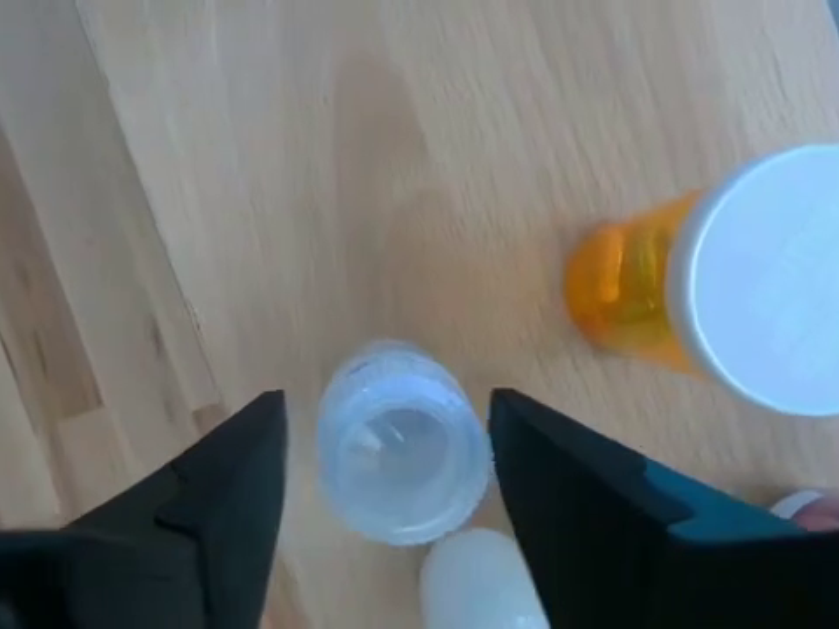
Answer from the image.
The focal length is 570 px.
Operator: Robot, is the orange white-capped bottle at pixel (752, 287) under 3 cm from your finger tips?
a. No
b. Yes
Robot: a. No
